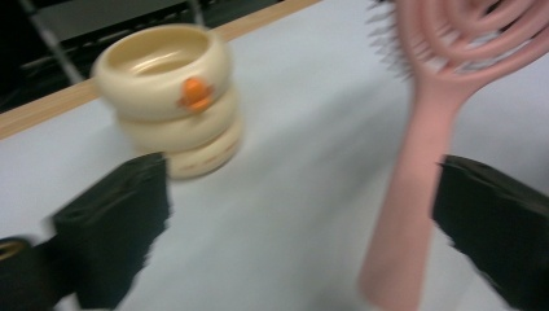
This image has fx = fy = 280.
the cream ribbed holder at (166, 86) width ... 4 in
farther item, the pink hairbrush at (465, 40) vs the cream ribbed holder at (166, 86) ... the cream ribbed holder
